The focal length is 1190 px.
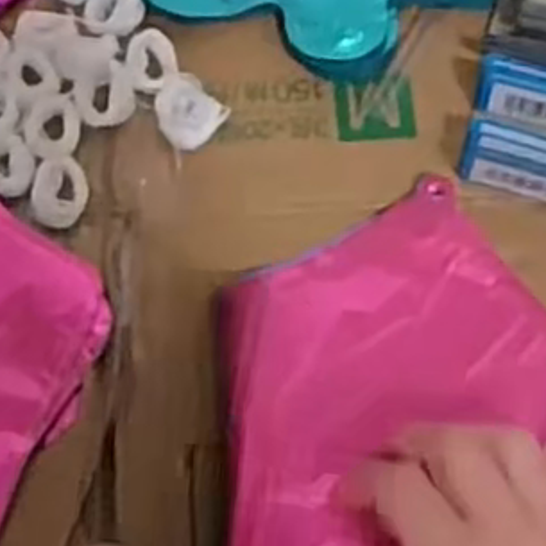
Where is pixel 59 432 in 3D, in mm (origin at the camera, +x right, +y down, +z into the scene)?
(-80, 59, 455)

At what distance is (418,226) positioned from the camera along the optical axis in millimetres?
480

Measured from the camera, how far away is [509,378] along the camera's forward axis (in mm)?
461

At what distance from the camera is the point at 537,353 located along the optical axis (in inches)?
18.29

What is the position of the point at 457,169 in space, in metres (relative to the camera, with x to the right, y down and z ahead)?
(0.075, -0.042, 0.486)

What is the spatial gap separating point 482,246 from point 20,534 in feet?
0.681

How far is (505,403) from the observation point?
1.504 feet

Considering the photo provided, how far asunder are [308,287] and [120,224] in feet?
0.273

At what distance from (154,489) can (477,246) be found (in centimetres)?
15.7

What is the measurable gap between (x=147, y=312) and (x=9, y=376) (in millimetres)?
59

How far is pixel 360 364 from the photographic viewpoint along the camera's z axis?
46.4 cm

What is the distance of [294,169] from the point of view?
49.8 centimetres

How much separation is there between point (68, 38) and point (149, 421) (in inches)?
6.73

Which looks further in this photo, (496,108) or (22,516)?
(496,108)

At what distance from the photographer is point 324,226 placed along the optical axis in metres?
0.488

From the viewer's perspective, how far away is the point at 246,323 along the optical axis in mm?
462

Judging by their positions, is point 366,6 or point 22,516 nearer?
point 22,516

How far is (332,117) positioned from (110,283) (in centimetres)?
11.7

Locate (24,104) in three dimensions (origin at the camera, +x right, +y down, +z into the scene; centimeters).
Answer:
(-10.5, -7.1, 50.0)

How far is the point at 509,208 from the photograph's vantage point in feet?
1.593
